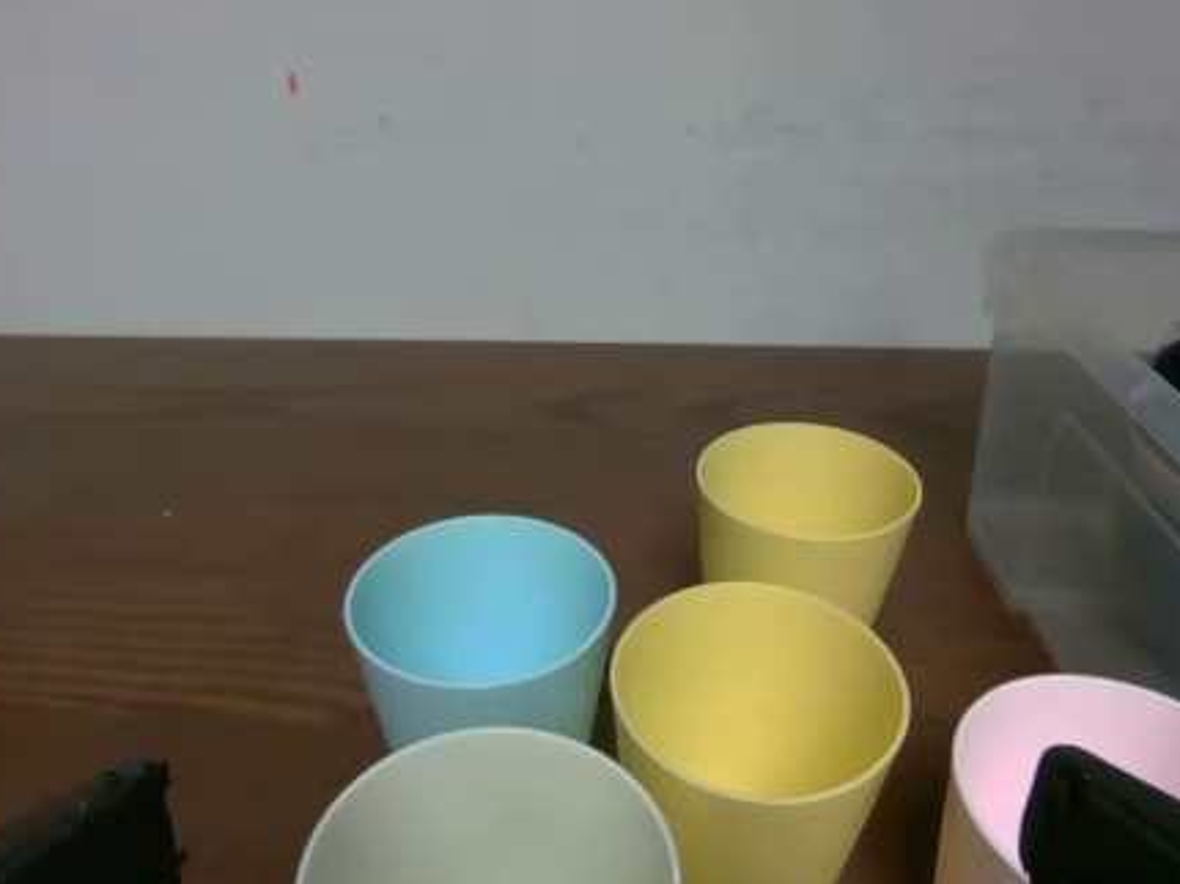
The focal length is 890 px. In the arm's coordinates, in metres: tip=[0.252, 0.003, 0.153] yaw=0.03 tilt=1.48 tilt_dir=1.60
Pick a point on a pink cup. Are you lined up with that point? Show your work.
Pink cup: pixel (1121, 720)
Where the gripper would land, going straight down: below the picture
Gap right in the picture ≈ 0.139 m
Gap up in the picture ≈ 0.096 m
Picture right, in the arm's axes = (cos(yaw), sin(yaw)) = (cos(0.03), sin(0.03)) = (1.000, 0.030)
Picture up, in the arm's axes = (-sin(yaw), cos(yaw)) = (-0.030, 1.000)
Move = gap right × picture right + gap up × picture up = 0.139 × (1.000, 0.030) + 0.096 × (-0.030, 1.000) = (0.136, 0.100) m
Goal = tip + move = (0.252, 0.003) + (0.136, 0.100) = (0.388, 0.103) m
Distance to move = √(0.136² + 0.100²) = 0.169 m
Lined up (within 0.02 m)? 0.169 ≥ 0.02, so no
